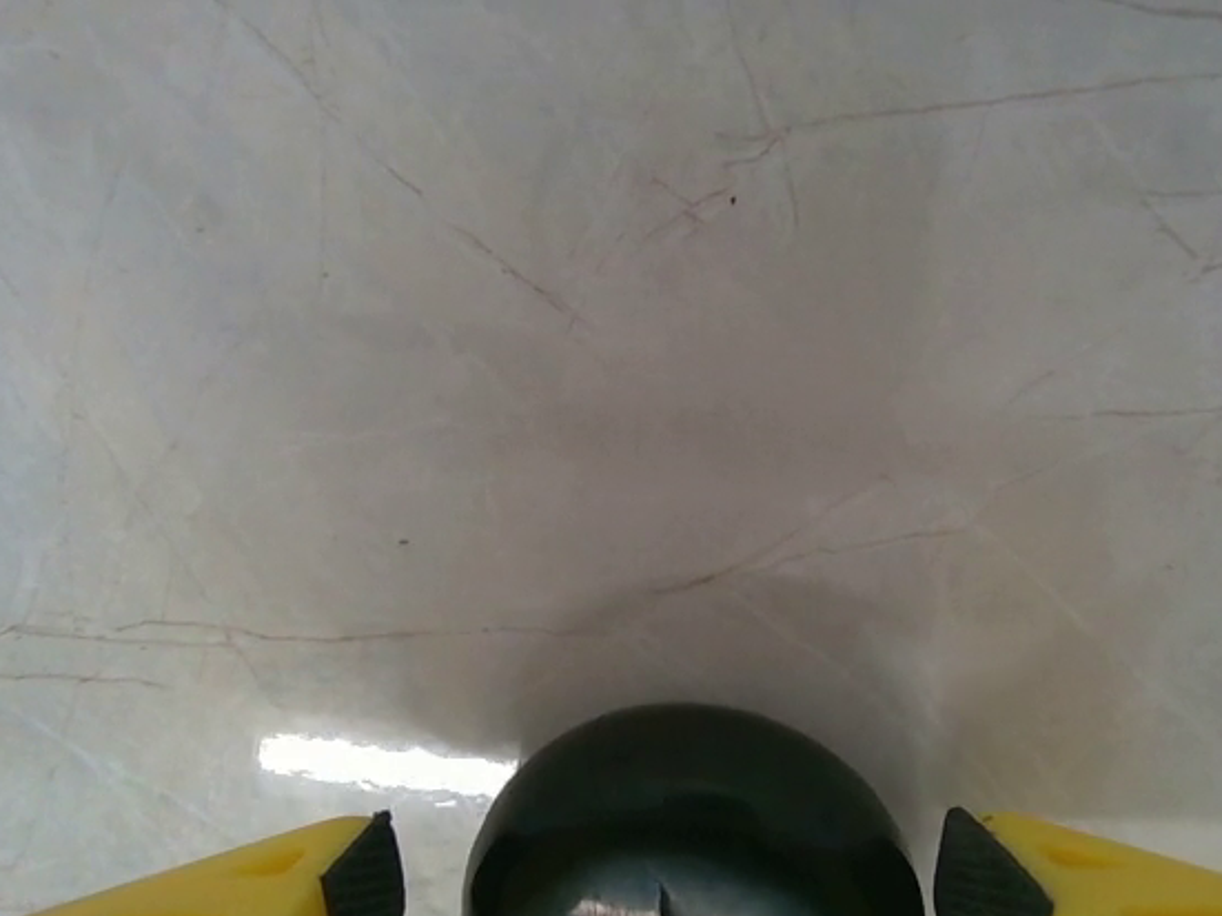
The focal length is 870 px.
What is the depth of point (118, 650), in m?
0.107
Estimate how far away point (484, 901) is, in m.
0.091
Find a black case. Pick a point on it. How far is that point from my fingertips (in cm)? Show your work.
Where the fingertips would meet: pixel (666, 859), depth ≈ 9.3 cm
Black case: pixel (697, 910), depth ≈ 8.3 cm
Ahead = object depth - fingertip depth = 8.3 - 9.3 = -1.0 cm
Right of the fingertips ≈ 0.3 cm
Down from the fingertips ≈ 0.1 cm
Distance = sqrt(ahead^2 + right^2 + down^2) = sqrt((-1.0)^2 + 0.3^2 + 0.1^2) = 1.0 cm
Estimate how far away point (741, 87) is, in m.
0.078
